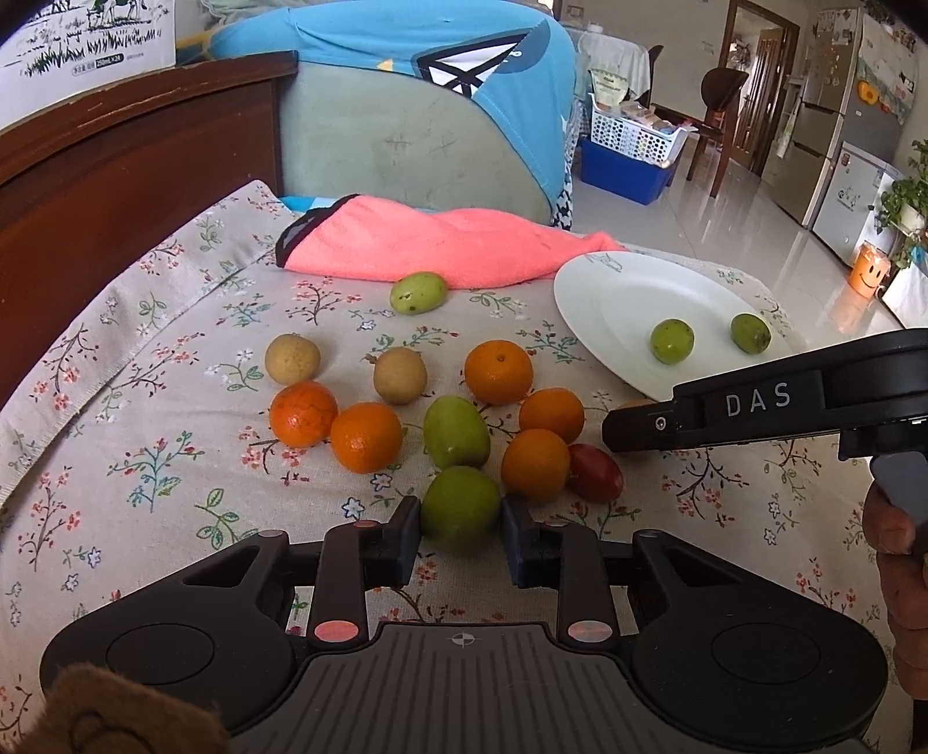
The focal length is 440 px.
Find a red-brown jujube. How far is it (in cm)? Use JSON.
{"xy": [596, 473], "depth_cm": 17.5}
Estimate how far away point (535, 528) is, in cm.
11.0
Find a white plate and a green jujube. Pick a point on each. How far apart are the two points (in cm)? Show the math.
White plate: at (609, 314), depth ≈ 28.8 cm
Green jujube: at (460, 508), depth ≈ 13.7 cm
Gap in the image plane ≈ 14.0 cm
Depth gap = 28.8 - 13.7 = 15.1 cm
Distance = √(gap in the image plane² + depth gap²) = √(14.0² + 15.1²) = 20.6 cm
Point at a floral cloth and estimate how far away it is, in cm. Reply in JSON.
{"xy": [145, 406], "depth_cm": 19.6}
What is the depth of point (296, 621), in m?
0.136
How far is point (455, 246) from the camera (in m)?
0.301
